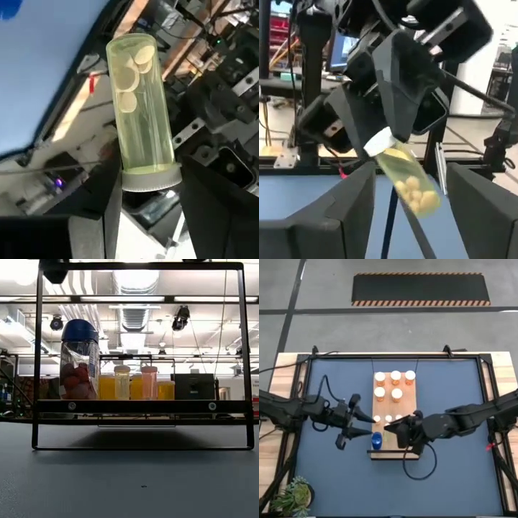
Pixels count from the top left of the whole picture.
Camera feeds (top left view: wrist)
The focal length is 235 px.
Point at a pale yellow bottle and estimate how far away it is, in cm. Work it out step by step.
Position in the image: (141, 108)
Endpoints: (134, 33), (153, 190)
Size in pixels = √((153 - 134)² + (190 - 33)²) = 158 px
Actual size ≈ 6.8 cm
Distance from the camera = focal length × actual size / size in pixels = 235 × 6.8 / 158 = 10.1 cm
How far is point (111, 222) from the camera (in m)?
0.070
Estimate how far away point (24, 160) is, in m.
0.687
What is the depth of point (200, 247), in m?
0.080
